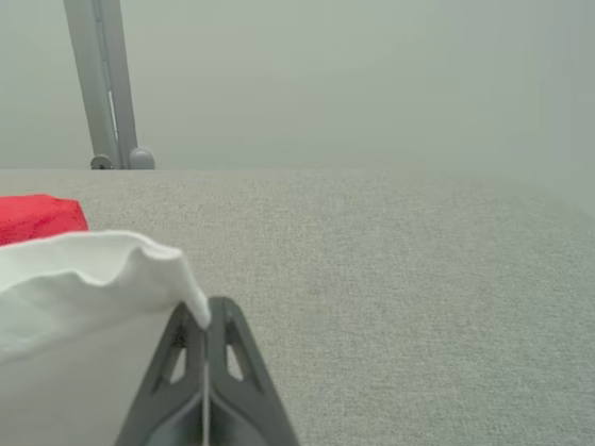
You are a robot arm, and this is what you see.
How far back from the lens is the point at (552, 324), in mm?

353

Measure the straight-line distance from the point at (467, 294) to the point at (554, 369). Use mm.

67

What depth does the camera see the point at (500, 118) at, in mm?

740

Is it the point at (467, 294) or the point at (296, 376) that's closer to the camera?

point at (296, 376)

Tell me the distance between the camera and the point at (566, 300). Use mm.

374

